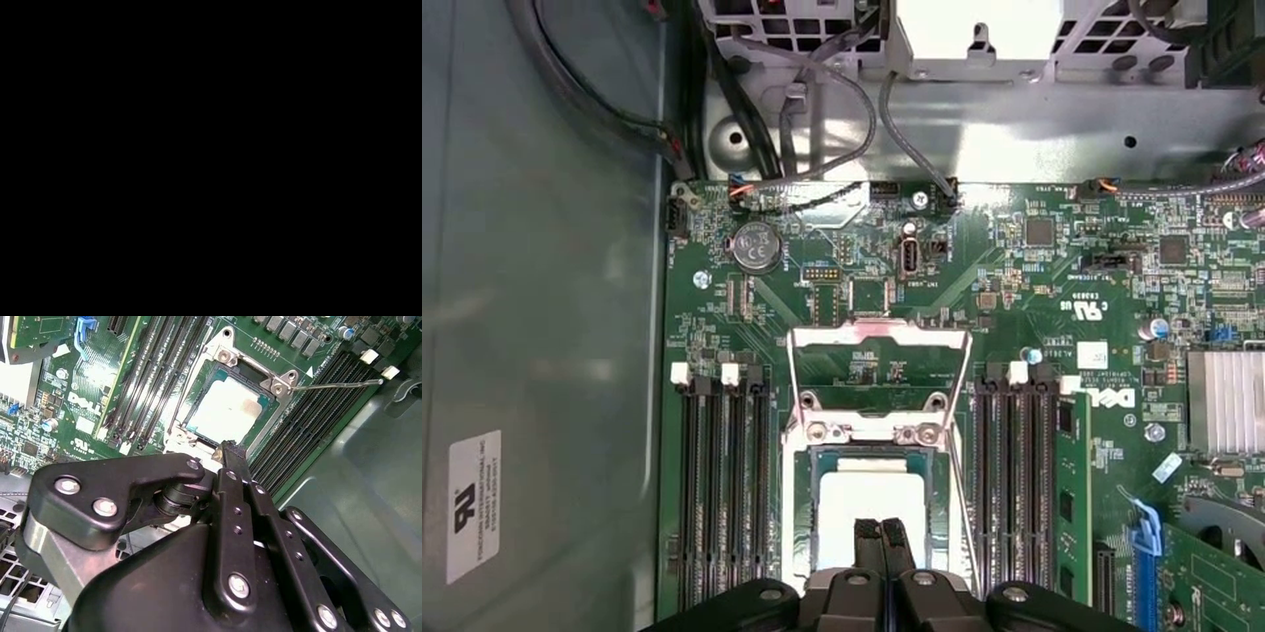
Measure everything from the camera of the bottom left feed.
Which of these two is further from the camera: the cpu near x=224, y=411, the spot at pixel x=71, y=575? The more distant is the cpu near x=224, y=411.
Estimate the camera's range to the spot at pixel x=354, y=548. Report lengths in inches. About 6.3 in from the camera.
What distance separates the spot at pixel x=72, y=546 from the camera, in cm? About 6.9 cm.
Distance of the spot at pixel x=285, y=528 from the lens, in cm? Its depth is about 10.2 cm.
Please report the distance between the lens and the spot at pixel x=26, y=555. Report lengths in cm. Looks like 7.8 cm.
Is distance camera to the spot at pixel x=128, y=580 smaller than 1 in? no
